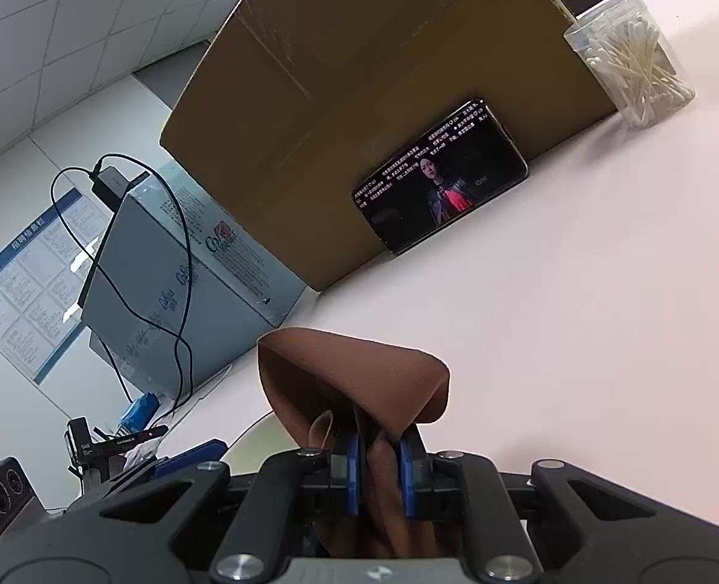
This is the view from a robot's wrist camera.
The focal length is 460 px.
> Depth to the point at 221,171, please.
The range from the camera to the point at 221,171 is 1.6 feet.
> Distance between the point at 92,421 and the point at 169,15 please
The point at 92,421 and the point at 169,15 are 10.2 feet apart.
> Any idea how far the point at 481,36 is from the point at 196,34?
Measured in 3D, the distance from the point at 481,36 to the point at 196,34 is 14.7 feet.
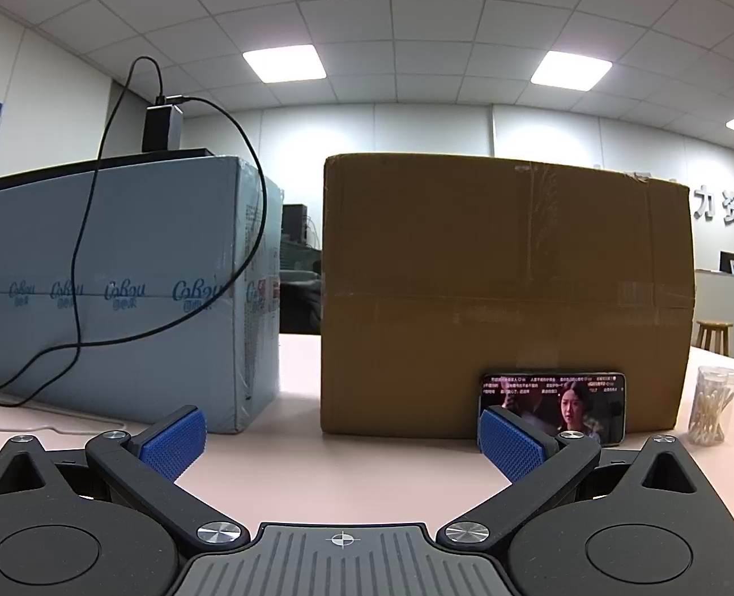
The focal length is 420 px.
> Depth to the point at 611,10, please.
The range from the camera to the point at 611,10 is 6.4 feet.
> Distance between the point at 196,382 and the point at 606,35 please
The point at 196,382 and the point at 606,35 are 10.9 feet apart.
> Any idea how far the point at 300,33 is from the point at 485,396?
Measured in 3D, the distance from the point at 300,33 to the point at 485,396 is 10.1 feet.
